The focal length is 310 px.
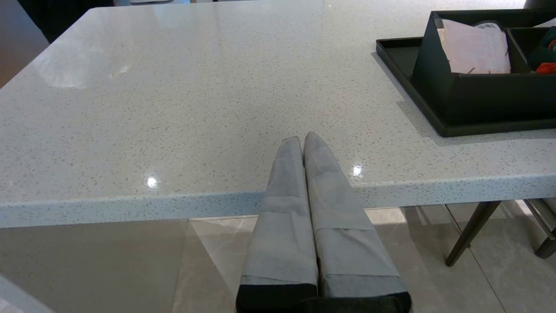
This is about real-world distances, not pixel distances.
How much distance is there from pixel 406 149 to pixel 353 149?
6.1cm

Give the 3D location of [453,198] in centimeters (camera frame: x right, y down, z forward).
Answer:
(18.8, 4.5, 33.6)

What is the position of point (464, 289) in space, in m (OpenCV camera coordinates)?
(0.655, 0.468, 1.089)

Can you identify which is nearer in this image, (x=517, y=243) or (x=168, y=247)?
(x=168, y=247)

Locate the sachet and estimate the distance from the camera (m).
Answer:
[476,52], 0.370 m

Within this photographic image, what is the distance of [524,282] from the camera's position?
1.101 m

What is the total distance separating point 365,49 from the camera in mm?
549

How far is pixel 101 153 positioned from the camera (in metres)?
0.350

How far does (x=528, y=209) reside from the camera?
131.4cm

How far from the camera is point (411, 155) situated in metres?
0.350

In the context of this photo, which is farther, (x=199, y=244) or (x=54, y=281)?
(x=199, y=244)

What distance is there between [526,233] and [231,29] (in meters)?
1.360

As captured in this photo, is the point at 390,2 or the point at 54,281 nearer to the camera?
the point at 54,281

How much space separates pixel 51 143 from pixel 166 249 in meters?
0.750

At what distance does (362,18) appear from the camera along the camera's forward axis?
658 millimetres

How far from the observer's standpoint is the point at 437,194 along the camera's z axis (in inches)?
12.97

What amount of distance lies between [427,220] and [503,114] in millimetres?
1026

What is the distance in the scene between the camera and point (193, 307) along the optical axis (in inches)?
42.30

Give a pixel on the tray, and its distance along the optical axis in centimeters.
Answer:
(447,126), 36.6 centimeters
